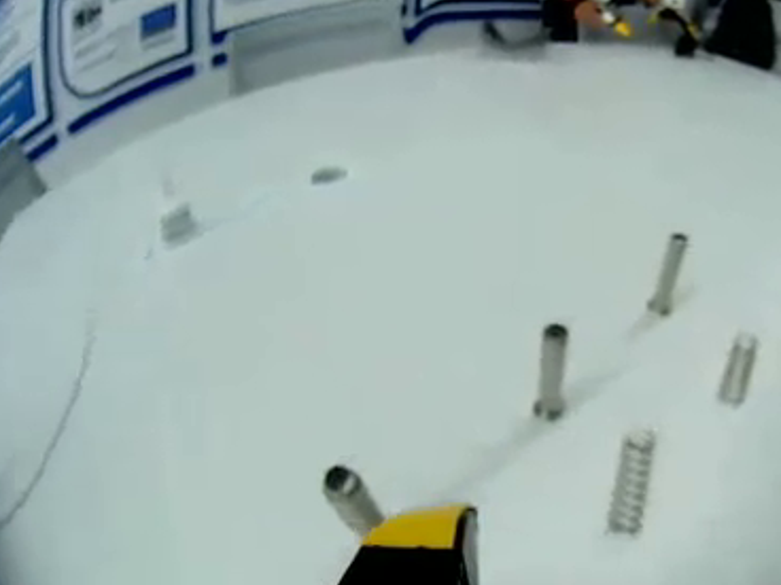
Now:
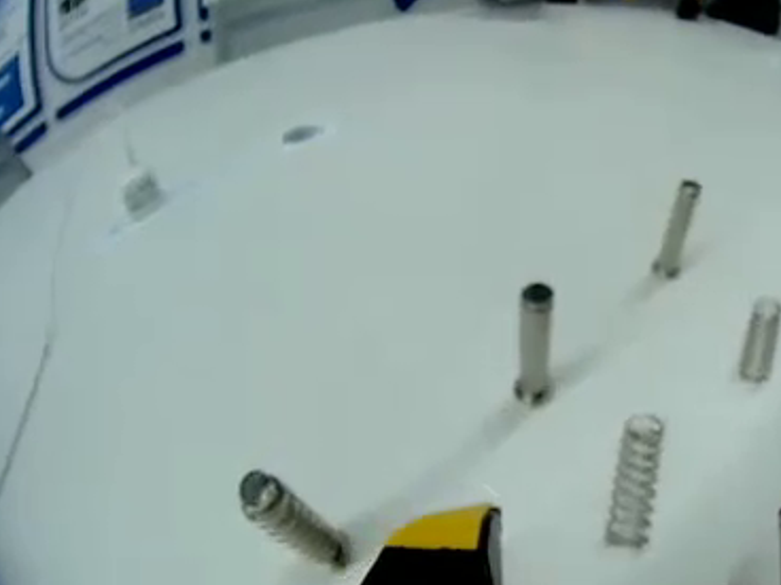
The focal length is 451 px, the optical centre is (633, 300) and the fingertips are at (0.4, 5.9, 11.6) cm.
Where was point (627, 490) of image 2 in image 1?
[625, 490]
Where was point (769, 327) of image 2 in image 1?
[746, 357]
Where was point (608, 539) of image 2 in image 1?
[609, 531]
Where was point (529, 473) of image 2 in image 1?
[545, 477]
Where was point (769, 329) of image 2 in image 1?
[746, 359]
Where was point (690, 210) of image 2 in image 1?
[680, 258]
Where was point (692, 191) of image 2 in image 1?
[681, 242]
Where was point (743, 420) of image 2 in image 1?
[724, 434]
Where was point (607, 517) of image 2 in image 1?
[609, 512]
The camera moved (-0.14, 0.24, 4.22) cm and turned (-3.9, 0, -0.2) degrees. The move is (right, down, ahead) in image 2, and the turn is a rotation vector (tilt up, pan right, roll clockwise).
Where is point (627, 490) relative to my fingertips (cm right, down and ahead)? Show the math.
Same point in image 1: (625, 490)
Lens distortion: small
Corrected for the turn = (625, 490) rotated by (3.9, 0, 0.2) degrees = (625, 455)
Disparity in y = 455 − 490 = -35 px
Pixels from centre = 455 − 300 = 155 px
Depth = (focal length × move down − pixels from centre × move ahead) ÷ disparity = (451 × 0.24 − 155 × 4.22) ÷ (-35) = (108.24 − 654.1) ÷ (-35) = -545.86 ÷ (-35) = 15.6 cm
Right of the camera ≈ -0.2 cm
Down from the camera ≈ 7.0 cm
From the fingertips = (right, down, depth) − fingertips = (-0.2, 7.0, 15.6) − (0.4, 5.9, 11.6) = (-0.6, 1.1, 4.0) cm
Between the fingers? no
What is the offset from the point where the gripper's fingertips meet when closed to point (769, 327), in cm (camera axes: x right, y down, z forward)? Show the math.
Same point in image 1: (746, 357)
Lens distortion: small
Corrected for the turn = (746, 357) rotated by (3.9, 0, 0.2) degrees = (745, 326)
Disparity in x = 745 − 769 = -24 px
Pixels from centre = 745 − 633 = 112 px
Depth = (focal length × move right − pixels from centre × move ahead) ÷ disparity = (451 × (-0.14) − 112 × 4.22) ÷ (-24) = (-63.14 − 472.64) ÷ (-24) = -535.78 ÷ (-24) = 22.3 cm
Right of the camera ≈ 6.9 cm
Down from the camera ≈ 1.4 cm
From the fingertips = (right, down, depth) − fingertips = (6.9, 1.4, 22.3) − (0.4, 5.9, 11.6) = (6.5, -4.5, 10.7) cm
Between the fingers? no
